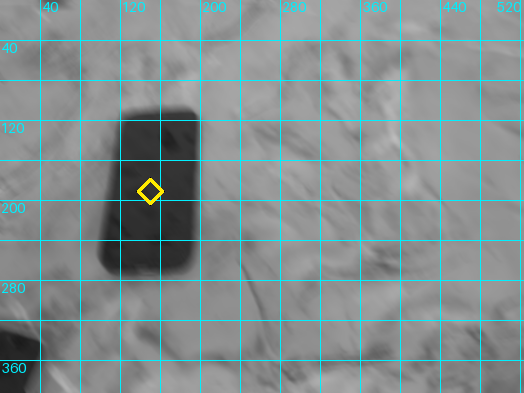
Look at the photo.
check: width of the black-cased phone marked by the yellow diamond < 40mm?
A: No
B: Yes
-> A
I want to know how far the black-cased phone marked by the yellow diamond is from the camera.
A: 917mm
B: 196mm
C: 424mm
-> C
